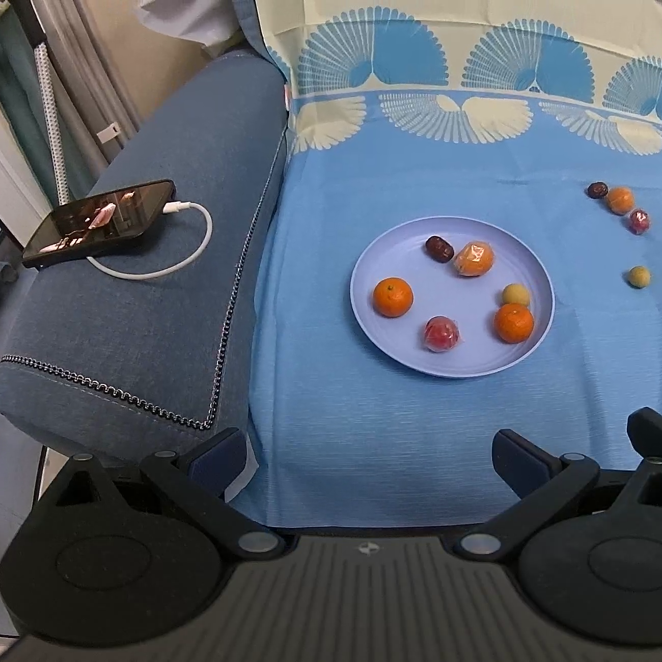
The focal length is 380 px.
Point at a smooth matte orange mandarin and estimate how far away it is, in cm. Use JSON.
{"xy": [391, 297], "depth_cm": 34.6}
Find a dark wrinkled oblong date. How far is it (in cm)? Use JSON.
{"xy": [437, 249], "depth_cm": 38.6}
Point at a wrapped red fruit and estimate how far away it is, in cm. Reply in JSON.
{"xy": [639, 221], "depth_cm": 38.0}
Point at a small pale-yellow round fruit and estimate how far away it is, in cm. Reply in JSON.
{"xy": [515, 295], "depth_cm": 34.4}
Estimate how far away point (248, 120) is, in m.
0.42
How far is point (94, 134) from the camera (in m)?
0.55
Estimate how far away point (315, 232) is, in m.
0.44
